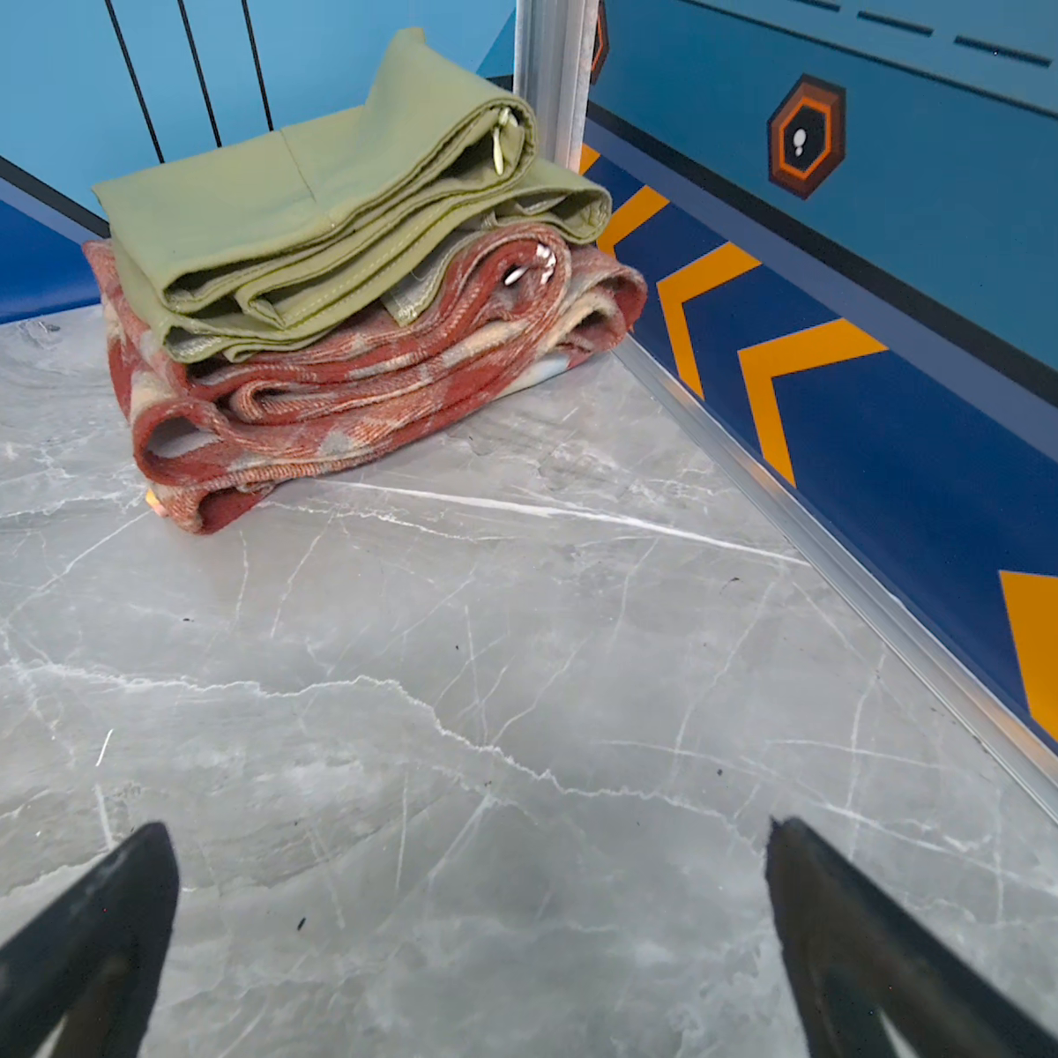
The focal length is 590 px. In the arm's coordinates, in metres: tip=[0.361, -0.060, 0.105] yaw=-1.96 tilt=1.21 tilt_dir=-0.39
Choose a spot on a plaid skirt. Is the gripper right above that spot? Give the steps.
Plaid skirt: at (359, 393)
Spot straight below the gripper: (470, 955)
Offset right in the image ≈ -0.047 m
Offset up in the image ≈ 0.190 m
Image right, in the arm's axes = (cos(yaw), sin(yaw)) = (cos(-1.96), sin(-1.96)) = (-0.379, -0.925)
Image up, in the arm's axes = (-sin(yaw), cos(yaw)) = (0.925, -0.379)
Move = offset right × image right + offset up × image up = -0.047 × (-0.379, -0.925) + 0.190 × (0.925, -0.379) = (0.194, -0.029) m
Target = tip + move = (0.361, -0.060) + (0.194, -0.029) = (0.555, -0.089) m
Length of the move = √(0.194² + (-0.029)²) = 0.196 m
Lined up (within 0.02 m)? 0.196 ≥ 0.02, so no
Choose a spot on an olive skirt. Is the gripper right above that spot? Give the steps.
Olive skirt: at (303, 212)
Spot straight below the gripper: (470, 955)
Offset right in the image ≈ -0.066 m
Offset up in the image ≈ 0.229 m
Image right, in the arm's axes = (cos(yaw), sin(yaw)) = (cos(-1.96), sin(-1.96)) = (-0.379, -0.925)
Image up, in the arm's axes = (-sin(yaw), cos(yaw)) = (0.925, -0.379)
Move = offset right × image right + offset up × image up = -0.066 × (-0.379, -0.925) + 0.229 × (0.925, -0.379) = (0.237, -0.026) m
Target = tip + move = (0.361, -0.060) + (0.237, -0.026) = (0.598, -0.086) m
Length of the move = √(0.237² + (-0.026)²) = 0.238 m
Lined up (within 0.02 m)? 0.238 ≥ 0.02, so no
